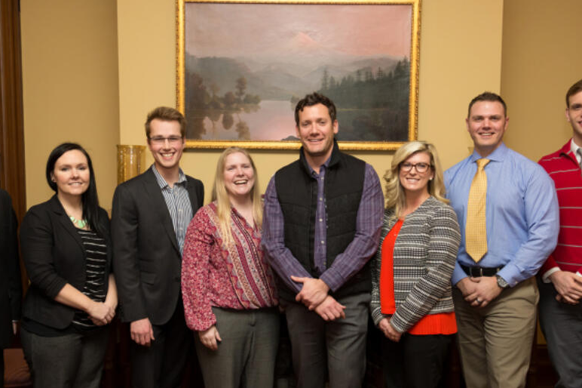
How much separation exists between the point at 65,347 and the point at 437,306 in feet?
5.50

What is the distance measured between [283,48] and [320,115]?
5.44 ft

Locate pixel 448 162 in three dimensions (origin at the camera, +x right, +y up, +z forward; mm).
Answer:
(1102, 214, 4090)

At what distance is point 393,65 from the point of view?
410 centimetres

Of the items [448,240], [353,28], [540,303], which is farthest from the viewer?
[353,28]

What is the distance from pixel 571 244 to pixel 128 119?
9.42ft

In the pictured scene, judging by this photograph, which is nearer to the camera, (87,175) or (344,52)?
(87,175)

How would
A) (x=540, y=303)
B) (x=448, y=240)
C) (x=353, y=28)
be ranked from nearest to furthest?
1. (x=448, y=240)
2. (x=540, y=303)
3. (x=353, y=28)

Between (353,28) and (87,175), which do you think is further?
(353,28)

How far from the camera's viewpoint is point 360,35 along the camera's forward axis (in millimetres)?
4098

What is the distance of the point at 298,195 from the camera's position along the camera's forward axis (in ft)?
8.63

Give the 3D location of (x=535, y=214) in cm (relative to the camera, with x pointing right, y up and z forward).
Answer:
(110, -10, 263)

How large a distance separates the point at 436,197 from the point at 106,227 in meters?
1.55

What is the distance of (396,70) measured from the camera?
410 cm

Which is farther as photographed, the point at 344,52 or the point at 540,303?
the point at 344,52

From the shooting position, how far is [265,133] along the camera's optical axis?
412cm

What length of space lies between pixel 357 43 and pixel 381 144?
2.34ft

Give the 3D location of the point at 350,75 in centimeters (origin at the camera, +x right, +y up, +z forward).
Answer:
(41, 82, 412)

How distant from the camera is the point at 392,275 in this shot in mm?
2566

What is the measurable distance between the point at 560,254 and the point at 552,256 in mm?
40

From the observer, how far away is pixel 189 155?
4.12 m

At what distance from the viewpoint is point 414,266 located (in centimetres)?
252

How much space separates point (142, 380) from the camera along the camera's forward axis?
9.09 feet
